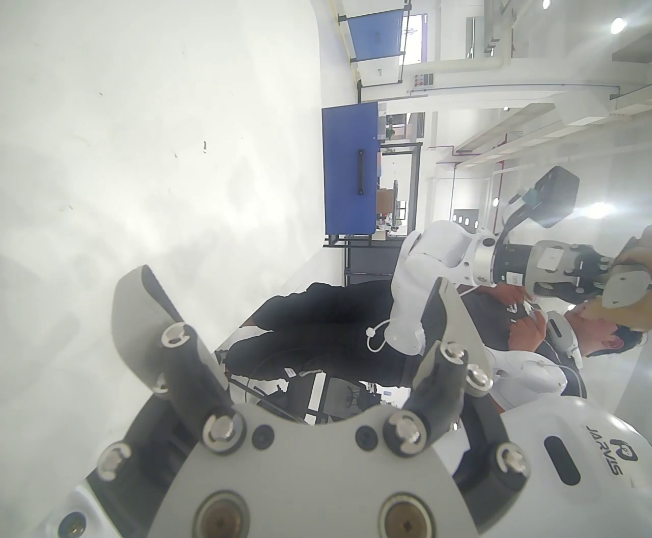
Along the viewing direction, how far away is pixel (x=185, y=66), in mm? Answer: 208 mm
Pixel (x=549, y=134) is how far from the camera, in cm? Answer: 503.1 cm
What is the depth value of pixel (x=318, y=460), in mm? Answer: 55 mm
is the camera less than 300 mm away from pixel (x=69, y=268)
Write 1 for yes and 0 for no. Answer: 1
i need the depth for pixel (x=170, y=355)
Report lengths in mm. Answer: 73 mm
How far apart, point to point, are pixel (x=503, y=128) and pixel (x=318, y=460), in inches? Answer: 331.0 in
